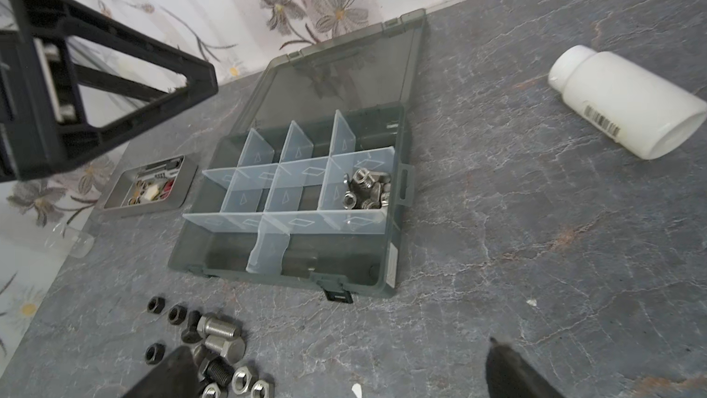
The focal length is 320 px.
- Please estimate how far the black screw @ <215, 372> lies ahead of the gripper tips along its pointing axis.
- That'd be 158 millimetres.
- Which way and how far, horizontally and vertically, to line the fingers up with the black screw @ <215, 372>?
- 131 millimetres left and 230 millimetres down in the gripper frame.
